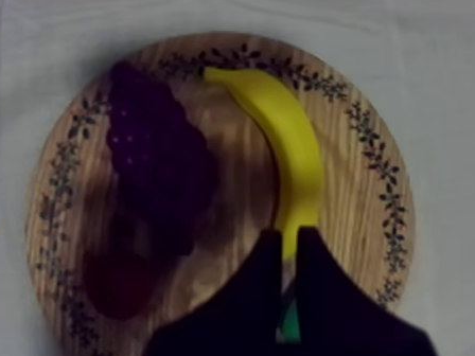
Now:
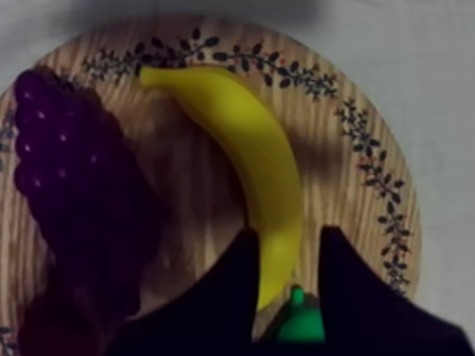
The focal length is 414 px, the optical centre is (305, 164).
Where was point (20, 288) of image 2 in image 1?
[89, 235]
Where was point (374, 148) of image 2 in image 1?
[375, 140]
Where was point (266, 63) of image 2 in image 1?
[294, 72]
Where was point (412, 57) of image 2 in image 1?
[404, 73]
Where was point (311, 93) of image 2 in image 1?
[327, 96]
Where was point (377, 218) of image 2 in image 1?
[379, 196]
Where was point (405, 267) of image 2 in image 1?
[402, 239]
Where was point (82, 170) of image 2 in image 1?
[163, 131]
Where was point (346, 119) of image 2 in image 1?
[353, 116]
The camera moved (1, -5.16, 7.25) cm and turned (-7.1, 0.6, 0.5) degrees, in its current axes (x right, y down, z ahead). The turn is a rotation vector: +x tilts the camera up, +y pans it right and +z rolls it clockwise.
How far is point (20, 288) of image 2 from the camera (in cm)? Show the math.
Same point in image 1: (89, 235)
Lens distortion: too large to triangulate
Estimated depth ~ 18.6 cm
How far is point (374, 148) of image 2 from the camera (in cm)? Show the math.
Same point in image 1: (375, 140)
Lens distortion: small
With the camera's turn undone = (375, 140) rotated by (7.1, -0.6, -0.5) degrees = (371, 87)
Shift in y = 87 - 148 = -61 px
Pixels from centre = 87 - 164 = -77 px
Depth = (focal length * move down - pixels from centre * move ahead) / shift = (414 * (-5.16) - (-77) * 7.25) / (-61) = (-2136.24 - (-558.25)) / (-61) = -1577.99 / (-61) = 25.9 cm
